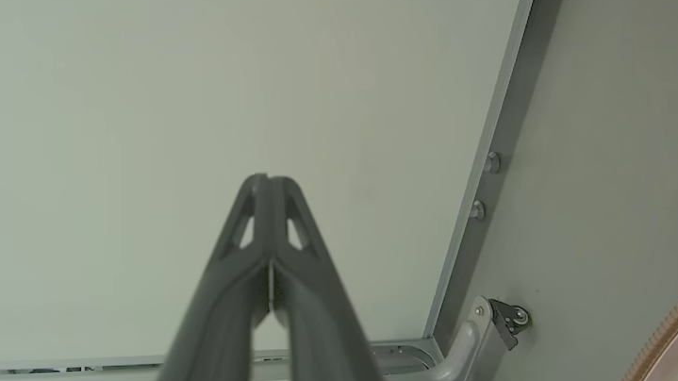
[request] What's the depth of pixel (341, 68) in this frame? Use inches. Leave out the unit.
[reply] 25
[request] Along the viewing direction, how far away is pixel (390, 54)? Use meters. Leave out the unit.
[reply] 0.65
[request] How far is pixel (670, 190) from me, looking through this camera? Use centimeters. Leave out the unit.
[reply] 56
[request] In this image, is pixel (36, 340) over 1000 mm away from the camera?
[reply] No.
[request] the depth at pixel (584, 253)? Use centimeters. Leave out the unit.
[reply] 69
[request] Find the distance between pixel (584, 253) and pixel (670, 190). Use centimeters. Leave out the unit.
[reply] 15
